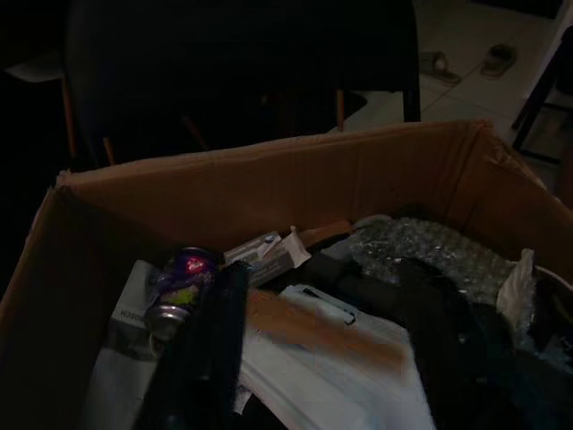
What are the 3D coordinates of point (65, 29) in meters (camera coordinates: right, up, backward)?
(-0.244, 0.201, -0.387)

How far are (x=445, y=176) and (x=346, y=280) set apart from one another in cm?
18.2

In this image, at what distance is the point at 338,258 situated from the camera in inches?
13.19

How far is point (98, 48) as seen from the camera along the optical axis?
1.267 ft

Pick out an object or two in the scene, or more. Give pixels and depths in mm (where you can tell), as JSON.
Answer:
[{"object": "small white carton", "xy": [264, 255], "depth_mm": 381}, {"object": "crushed drink can", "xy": [179, 283]}]

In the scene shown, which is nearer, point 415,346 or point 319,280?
point 415,346

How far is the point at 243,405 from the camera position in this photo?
246mm

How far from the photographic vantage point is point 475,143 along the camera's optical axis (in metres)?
0.38

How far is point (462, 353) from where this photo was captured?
0.07m

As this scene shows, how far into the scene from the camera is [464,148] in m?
0.38

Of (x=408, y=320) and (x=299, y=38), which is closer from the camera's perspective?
(x=408, y=320)

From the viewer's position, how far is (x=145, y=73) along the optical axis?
40.5 centimetres

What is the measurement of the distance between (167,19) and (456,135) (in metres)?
0.33

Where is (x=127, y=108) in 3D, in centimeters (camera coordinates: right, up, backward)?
(-18.9, 12.3, -41.5)

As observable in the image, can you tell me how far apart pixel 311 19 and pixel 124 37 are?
0.681ft

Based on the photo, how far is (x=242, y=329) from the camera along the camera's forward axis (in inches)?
3.24

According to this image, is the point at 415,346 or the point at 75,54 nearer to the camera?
the point at 415,346

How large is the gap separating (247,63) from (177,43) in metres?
0.08
